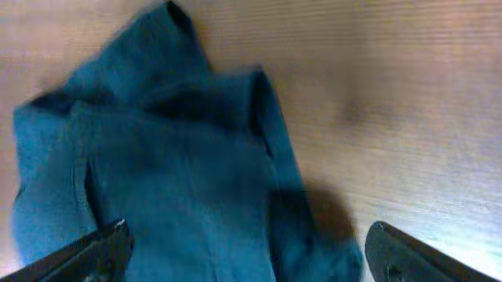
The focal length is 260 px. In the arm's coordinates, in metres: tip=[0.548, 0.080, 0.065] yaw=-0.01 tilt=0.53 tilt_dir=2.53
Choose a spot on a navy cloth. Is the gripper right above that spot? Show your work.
Navy cloth: pixel (154, 146)
Spot straight below the gripper: (296, 184)
Gap right in the image ≈ -0.090 m
Gap up in the image ≈ 0.020 m
Image right, in the arm's axes = (cos(yaw), sin(yaw)) = (cos(-0.01), sin(-0.01)) = (1.000, -0.010)
Image up, in the arm's axes = (-sin(yaw), cos(yaw)) = (0.010, 1.000)
Move = gap right × image right + gap up × image up = -0.090 × (1.000, -0.010) + 0.020 × (0.010, 1.000) = (-0.090, 0.021) m
New position = tip + move = (0.548, 0.080) + (-0.090, 0.021) = (0.458, 0.101) m
Distance to move = √((-0.090)² + 0.021²) = 0.092 m
Lined up (within 0.02 m)? 0.092 ≥ 0.02, so no
